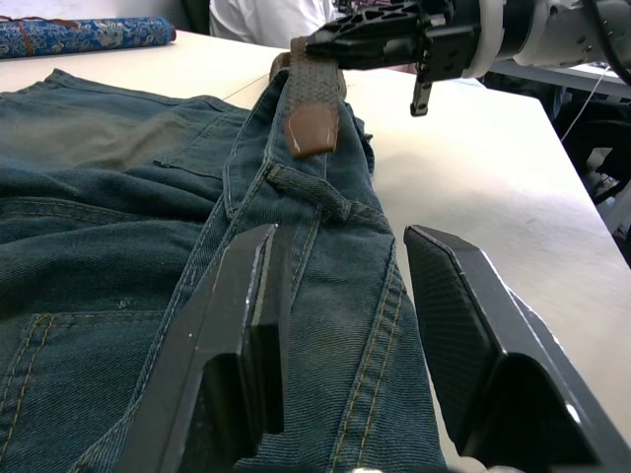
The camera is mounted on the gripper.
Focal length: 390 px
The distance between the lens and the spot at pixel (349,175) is 25.8 cm.
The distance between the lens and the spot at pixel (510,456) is 6.1 cm.
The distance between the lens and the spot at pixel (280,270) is 7.1 cm.
